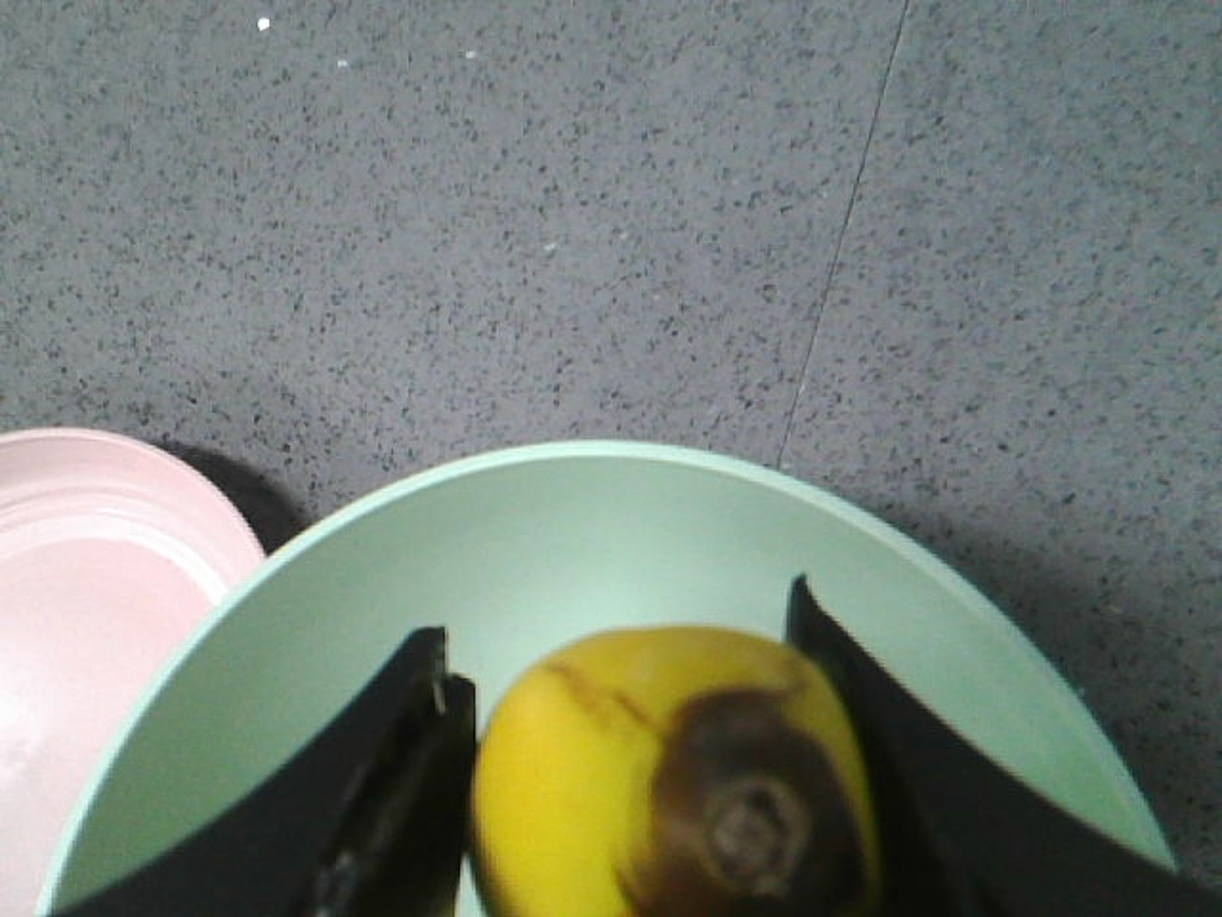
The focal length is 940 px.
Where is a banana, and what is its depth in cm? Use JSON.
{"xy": [673, 772], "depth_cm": 7.7}
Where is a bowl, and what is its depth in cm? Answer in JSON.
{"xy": [527, 549], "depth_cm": 21.6}
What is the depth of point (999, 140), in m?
0.310
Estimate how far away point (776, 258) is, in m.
0.309
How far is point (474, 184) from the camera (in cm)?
34.3
